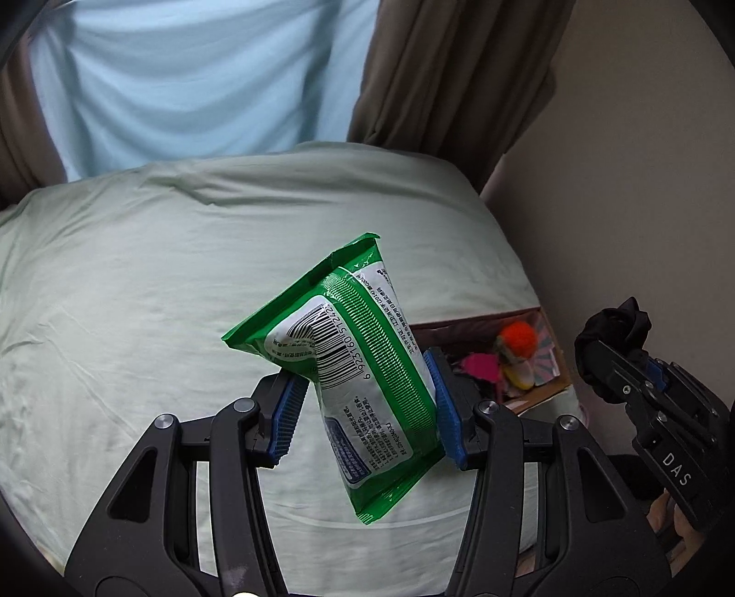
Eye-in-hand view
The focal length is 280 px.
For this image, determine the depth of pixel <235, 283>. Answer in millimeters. Pixel <235, 283> sits about 474 mm away.
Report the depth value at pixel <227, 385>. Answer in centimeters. Looks like 37.5 cm.
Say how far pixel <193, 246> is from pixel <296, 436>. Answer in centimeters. Around 41.2 cm.
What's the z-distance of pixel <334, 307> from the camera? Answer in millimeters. Close to 91 mm.
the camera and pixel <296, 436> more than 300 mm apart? yes
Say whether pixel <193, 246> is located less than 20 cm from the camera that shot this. no
